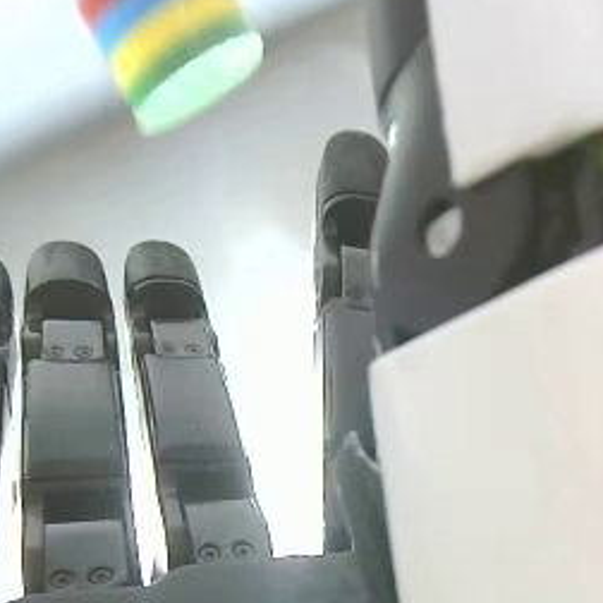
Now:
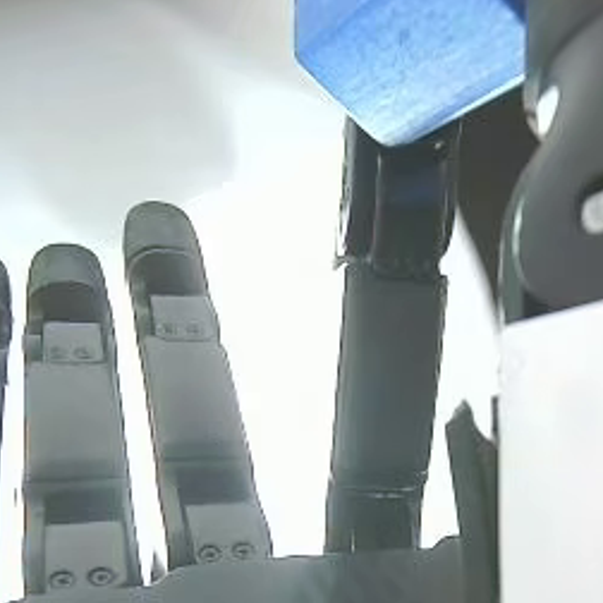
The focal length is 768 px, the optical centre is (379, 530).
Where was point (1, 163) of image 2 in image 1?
[225, 234]
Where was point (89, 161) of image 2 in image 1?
[292, 220]
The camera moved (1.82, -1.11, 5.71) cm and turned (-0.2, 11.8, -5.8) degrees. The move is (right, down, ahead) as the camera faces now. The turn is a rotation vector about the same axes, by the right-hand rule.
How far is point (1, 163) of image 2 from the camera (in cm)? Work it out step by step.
Same point in image 1: (225, 234)
Lens distortion: too large to triangulate
Depth ≈ 32.8 cm
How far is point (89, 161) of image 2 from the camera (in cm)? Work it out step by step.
Same point in image 1: (292, 220)
Lens distortion: too large to triangulate
Depth ≈ 34.4 cm
